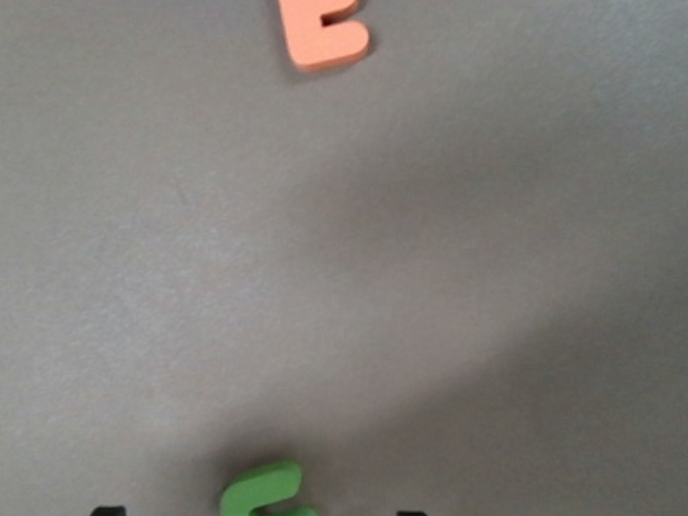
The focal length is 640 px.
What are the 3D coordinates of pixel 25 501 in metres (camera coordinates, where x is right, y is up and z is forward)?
(-0.096, -0.073, 0.181)

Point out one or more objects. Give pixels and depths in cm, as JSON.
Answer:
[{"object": "green letter", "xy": [267, 511], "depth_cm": 17.8}]

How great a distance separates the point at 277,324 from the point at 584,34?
4.26 inches

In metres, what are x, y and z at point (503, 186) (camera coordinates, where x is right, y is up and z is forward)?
(0.041, 0.018, 0.172)

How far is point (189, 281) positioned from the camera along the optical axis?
0.177 meters

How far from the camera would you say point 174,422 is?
179mm

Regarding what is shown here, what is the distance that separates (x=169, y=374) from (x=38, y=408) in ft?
0.138

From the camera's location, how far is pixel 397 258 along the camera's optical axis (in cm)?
17.4

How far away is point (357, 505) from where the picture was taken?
0.580 ft

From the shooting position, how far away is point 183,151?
0.176 m

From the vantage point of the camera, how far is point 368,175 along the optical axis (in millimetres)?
174

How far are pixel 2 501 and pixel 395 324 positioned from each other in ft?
0.426

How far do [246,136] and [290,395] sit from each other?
0.236 feet

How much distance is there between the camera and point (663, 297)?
0.171m

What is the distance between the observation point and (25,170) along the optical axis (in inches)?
7.03
